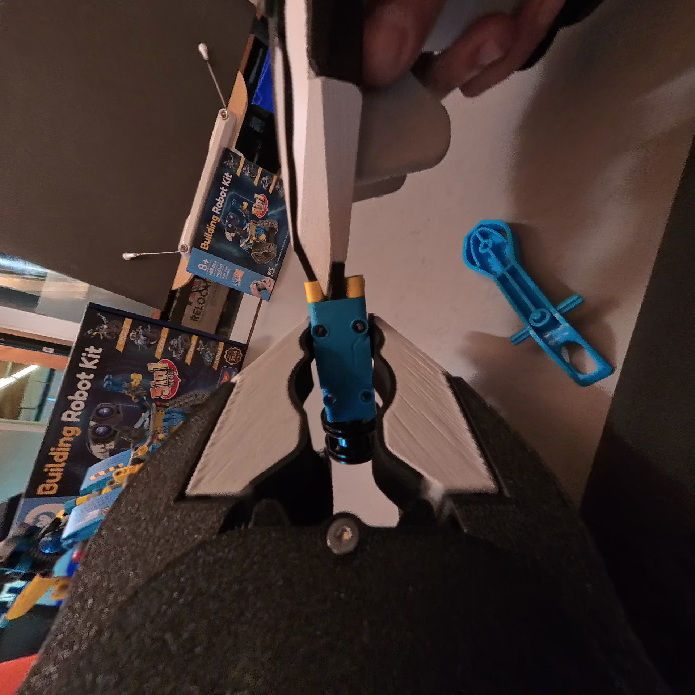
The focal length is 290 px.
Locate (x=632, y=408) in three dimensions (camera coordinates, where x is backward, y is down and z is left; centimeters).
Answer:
(-8.6, 1.8, -8.4)

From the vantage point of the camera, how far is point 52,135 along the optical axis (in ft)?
1.300

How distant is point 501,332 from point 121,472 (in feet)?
1.003

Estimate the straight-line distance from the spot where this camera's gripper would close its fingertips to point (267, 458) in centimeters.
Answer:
9.5

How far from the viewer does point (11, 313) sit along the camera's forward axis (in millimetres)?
2776

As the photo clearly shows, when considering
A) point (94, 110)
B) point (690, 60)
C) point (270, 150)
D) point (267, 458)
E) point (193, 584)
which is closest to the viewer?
point (193, 584)

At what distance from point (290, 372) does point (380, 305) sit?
14.4cm

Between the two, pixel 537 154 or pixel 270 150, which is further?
pixel 270 150

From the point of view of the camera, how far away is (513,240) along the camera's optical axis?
13.8cm

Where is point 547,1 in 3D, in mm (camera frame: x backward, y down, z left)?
(-106, -126, -73)

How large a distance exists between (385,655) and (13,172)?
0.652 m

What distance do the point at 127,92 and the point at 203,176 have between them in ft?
0.473

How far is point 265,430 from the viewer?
0.076 meters

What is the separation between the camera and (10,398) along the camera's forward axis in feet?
11.882

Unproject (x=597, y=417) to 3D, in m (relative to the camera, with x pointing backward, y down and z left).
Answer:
(-0.103, 0.025, -0.089)

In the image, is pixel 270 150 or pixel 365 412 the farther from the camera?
pixel 270 150

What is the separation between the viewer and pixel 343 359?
12.2 cm

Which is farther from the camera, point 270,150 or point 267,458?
point 270,150

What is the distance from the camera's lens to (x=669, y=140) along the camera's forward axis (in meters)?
0.106

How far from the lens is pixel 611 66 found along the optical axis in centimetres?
13.0

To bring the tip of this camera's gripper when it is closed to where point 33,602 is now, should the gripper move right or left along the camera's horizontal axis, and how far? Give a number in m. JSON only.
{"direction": "left", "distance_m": 0.252}

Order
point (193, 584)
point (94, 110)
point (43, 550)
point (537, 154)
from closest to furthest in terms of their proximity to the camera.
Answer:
1. point (193, 584)
2. point (537, 154)
3. point (43, 550)
4. point (94, 110)

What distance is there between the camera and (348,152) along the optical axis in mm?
90

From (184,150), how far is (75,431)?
41.5cm

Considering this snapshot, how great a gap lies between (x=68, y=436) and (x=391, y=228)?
1.586 feet

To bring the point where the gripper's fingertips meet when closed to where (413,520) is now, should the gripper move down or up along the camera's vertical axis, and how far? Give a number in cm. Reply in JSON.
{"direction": "down", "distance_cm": 4.8}

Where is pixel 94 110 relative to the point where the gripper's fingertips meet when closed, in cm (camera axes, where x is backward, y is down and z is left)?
(-24.2, -30.6, 34.3)
